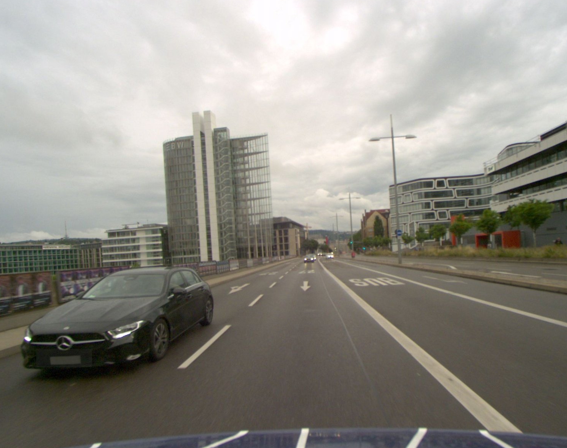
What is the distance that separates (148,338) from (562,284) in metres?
12.1

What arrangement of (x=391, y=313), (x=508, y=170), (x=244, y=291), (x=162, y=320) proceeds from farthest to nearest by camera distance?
(x=508, y=170) → (x=244, y=291) → (x=391, y=313) → (x=162, y=320)

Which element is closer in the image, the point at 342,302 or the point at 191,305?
the point at 191,305

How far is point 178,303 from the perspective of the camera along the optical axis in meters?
6.09

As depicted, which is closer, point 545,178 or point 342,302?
point 342,302

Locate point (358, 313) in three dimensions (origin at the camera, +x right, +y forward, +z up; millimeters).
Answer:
(1864, 8202, -2193)

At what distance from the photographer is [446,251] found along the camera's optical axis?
4975 cm

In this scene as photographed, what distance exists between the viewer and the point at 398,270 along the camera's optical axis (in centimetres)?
2096

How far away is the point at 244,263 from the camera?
34.6m

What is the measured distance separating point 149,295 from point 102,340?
3.28m

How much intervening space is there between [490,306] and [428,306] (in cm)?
147

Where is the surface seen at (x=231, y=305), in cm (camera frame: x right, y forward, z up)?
(-173, 1198, -284)

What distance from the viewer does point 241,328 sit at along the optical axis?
8003 millimetres

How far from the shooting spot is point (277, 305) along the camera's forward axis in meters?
11.3

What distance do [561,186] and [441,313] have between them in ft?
197

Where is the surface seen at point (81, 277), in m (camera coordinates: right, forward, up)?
(-5.88, 10.56, -1.62)

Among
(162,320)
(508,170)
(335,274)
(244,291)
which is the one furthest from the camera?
(508,170)

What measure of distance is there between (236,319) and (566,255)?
2840cm

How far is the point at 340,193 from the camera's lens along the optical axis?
234 feet

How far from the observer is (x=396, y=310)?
8.23 metres

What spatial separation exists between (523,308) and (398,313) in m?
2.99

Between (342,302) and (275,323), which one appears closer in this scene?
(275,323)

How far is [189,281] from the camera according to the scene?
25.7 ft
